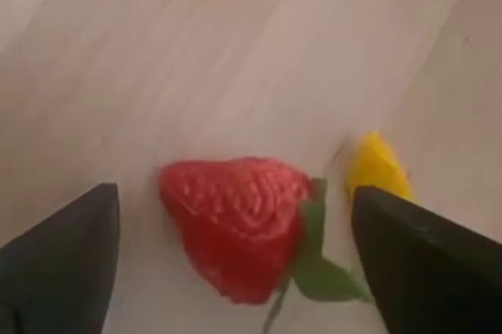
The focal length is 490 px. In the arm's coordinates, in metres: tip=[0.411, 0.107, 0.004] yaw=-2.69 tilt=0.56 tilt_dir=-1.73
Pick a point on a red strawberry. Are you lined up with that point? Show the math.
Red strawberry: at (230, 200)
Where the gripper would land: (226, 212)
Error right in the picture ≈ -0.002 m
Error up in the picture ≈ 0.003 m
Picture right, in the arm's axes = (cos(yaw), sin(yaw)) = (cos(-2.69), sin(-2.69)) = (-0.900, -0.436)
Picture up, in the arm's axes = (-sin(yaw), cos(yaw)) = (0.436, -0.900)
Move = error right × picture right + error up × picture up = -0.002 × (-0.900, -0.436) + 0.003 × (0.436, -0.900) = (0.003, -0.002) m
Target = tip + move = (0.411, 0.107) + (0.003, -0.002) = (0.414, 0.105) m
Length of the move = √(0.003² + (-0.002)²) = 0.004 m
Lined up (within 0.02 m)? 0.004 < 0.02, so yes
